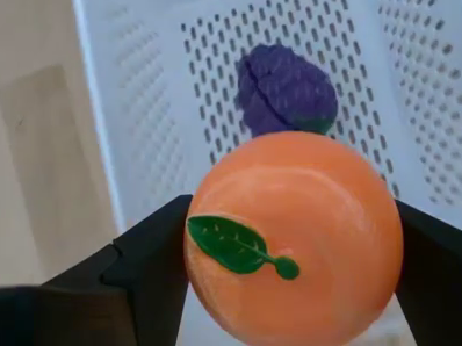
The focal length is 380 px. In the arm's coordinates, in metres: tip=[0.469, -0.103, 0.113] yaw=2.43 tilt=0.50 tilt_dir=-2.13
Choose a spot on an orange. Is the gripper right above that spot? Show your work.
Orange: at (294, 185)
Spot straight below the gripper: (294, 217)
Offset right in the image ≈ 0.001 m
Offset up in the image ≈ 0.007 m
Image right, in the arm's axes = (cos(yaw), sin(yaw)) = (cos(2.43), sin(2.43)) = (-0.757, 0.653)
Image up, in the arm's axes = (-sin(yaw), cos(yaw)) = (-0.653, -0.757)
Move = offset right × image right + offset up × image up = 0.001 × (-0.757, 0.653) + 0.007 × (-0.653, -0.757) = (-0.005, -0.005) m
Goal = tip + move = (0.469, -0.103) + (-0.005, -0.005) = (0.464, -0.108) m
Distance to move = √((-0.005)² + (-0.005)²) = 0.007 m
Lined up (within 0.02 m)? 0.007 < 0.02, so yes
